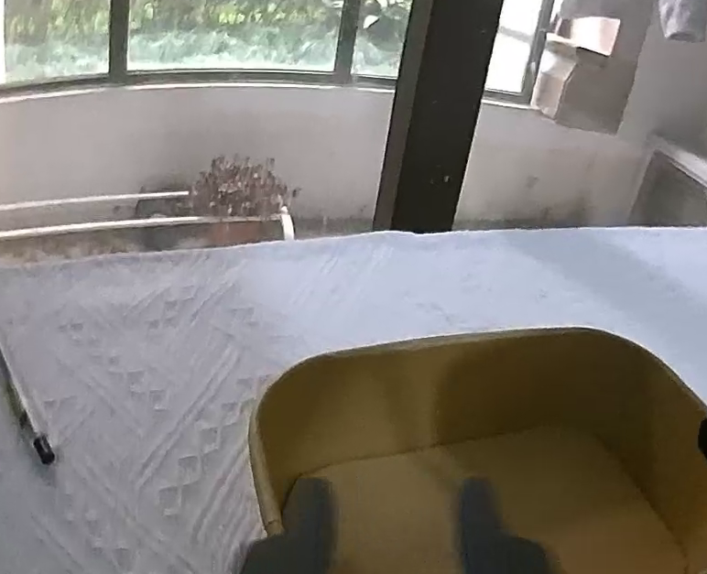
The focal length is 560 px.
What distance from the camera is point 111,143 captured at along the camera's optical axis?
1.580 metres

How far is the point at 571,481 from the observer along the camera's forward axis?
0.207 m

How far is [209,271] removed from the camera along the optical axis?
32.2 cm

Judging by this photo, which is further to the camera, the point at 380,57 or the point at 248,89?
the point at 380,57

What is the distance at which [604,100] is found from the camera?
1.919 meters

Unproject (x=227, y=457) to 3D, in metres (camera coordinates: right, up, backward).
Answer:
(-0.050, -0.065, -0.210)

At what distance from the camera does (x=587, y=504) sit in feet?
0.646

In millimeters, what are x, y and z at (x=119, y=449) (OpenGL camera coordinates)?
(-94, -62, -204)

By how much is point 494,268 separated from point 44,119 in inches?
62.85

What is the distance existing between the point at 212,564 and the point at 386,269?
0.213m

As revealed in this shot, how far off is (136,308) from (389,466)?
16.0 centimetres

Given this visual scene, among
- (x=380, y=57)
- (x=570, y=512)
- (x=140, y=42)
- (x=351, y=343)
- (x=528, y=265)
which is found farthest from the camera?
(x=380, y=57)

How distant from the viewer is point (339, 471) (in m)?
0.201

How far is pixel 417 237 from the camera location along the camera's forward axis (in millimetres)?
385

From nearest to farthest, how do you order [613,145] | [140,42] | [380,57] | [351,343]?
1. [351,343]
2. [140,42]
3. [380,57]
4. [613,145]

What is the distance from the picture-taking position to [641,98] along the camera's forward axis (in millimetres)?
1940

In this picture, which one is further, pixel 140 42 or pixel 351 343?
pixel 140 42

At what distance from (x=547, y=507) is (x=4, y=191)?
183.7 cm

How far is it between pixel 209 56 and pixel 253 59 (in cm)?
14.2

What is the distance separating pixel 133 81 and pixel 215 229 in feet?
1.771

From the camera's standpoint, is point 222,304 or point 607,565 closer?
point 607,565

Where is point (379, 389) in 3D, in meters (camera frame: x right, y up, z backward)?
(0.009, -0.036, -0.195)

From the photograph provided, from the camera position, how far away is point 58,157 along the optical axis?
154.6cm
